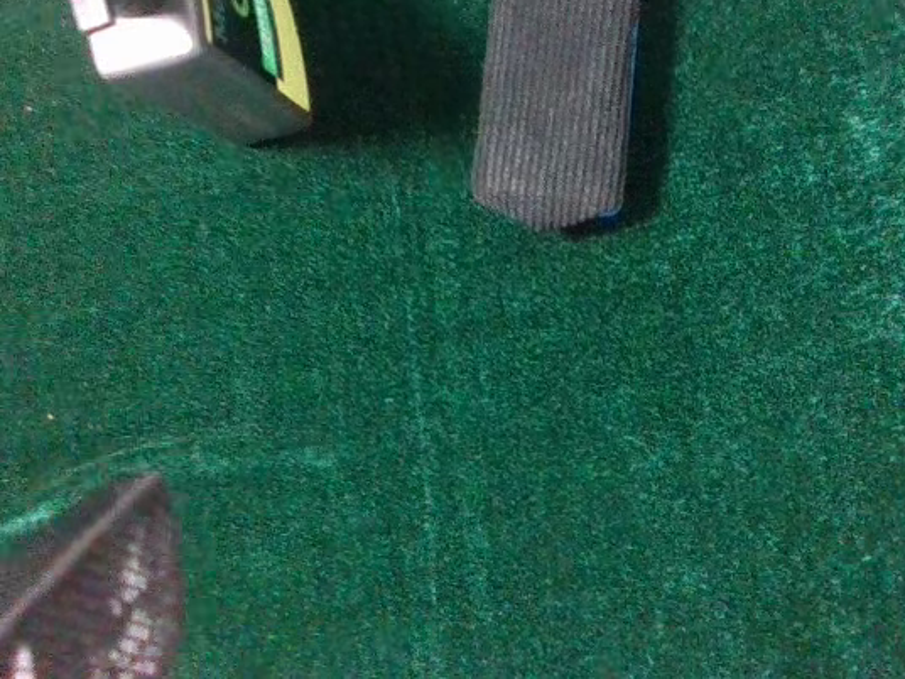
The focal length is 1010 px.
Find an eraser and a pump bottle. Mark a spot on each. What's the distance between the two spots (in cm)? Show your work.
Eraser: pixel (558, 66), depth ≈ 36.6 cm
Pump bottle: pixel (171, 5), depth ≈ 30.7 cm
Offset in the image plane ≈ 11.7 cm
Depth offset = 36.6 - 30.7 = 5.9 cm
Total distance = √(offset in the image plane² + depth offset²) = √(11.7² + 5.9²) = 13.1 cm
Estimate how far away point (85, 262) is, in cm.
41.5
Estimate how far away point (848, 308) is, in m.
0.375
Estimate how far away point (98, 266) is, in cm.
41.4
